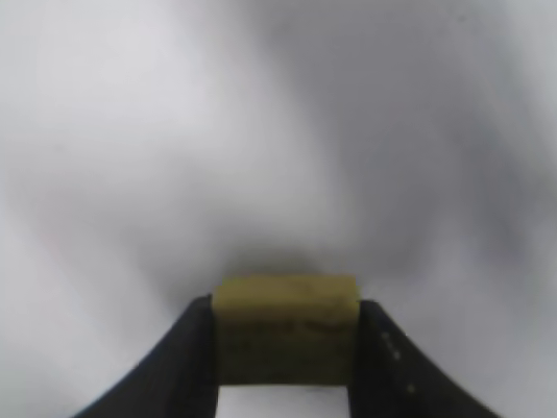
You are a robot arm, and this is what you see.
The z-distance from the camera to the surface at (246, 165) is 141 mm.
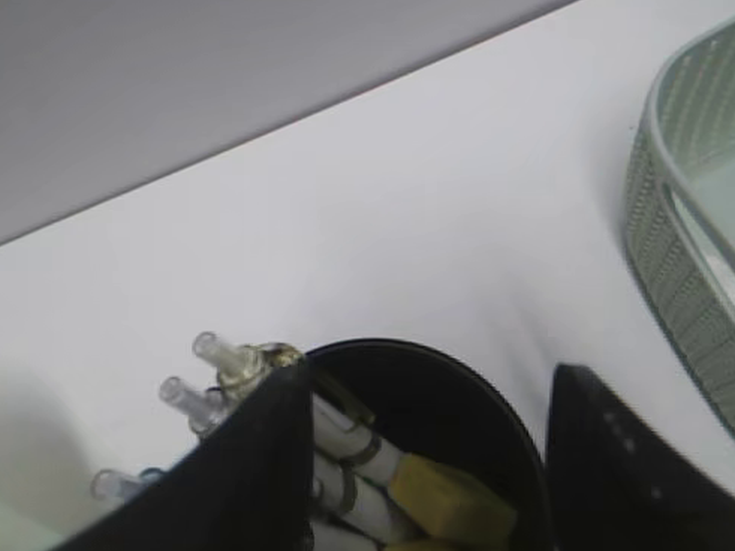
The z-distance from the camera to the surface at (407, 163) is 316 mm.
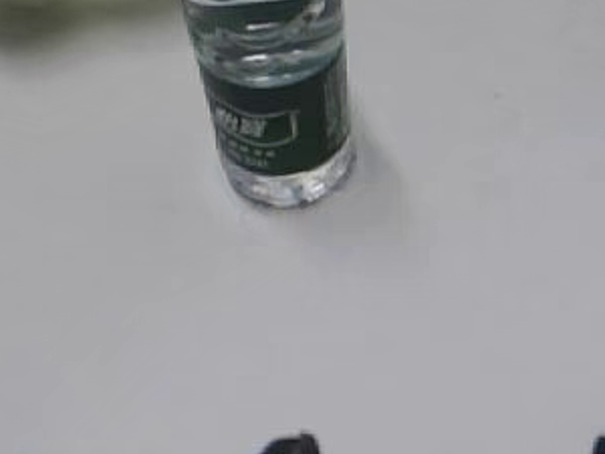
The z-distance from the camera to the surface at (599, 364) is 385 mm.
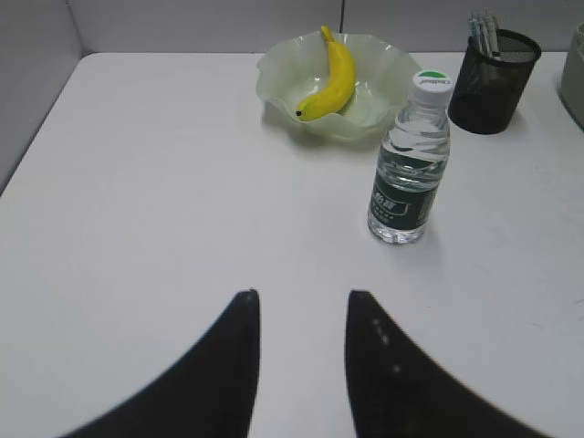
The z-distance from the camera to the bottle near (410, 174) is 384 mm.
